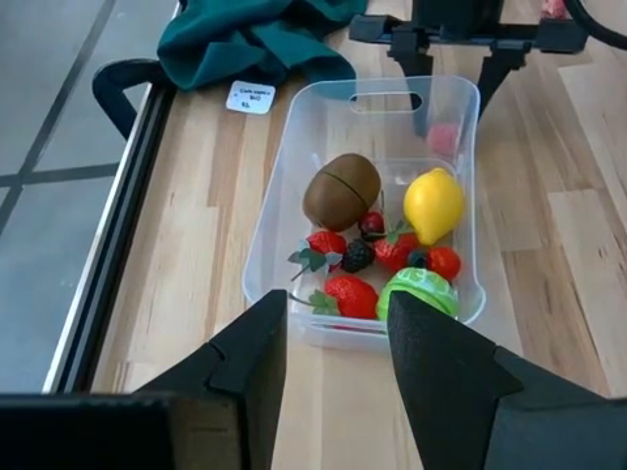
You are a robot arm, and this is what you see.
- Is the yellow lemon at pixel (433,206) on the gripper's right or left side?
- It's right for the yellow lemon at pixel (433,206).
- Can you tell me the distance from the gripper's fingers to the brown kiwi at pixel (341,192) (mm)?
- About 215 mm.
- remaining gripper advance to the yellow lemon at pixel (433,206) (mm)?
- Roughly 190 mm ahead of the tips.
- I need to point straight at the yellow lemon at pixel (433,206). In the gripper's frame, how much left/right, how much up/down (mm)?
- Shift 77 mm right and 24 mm down.
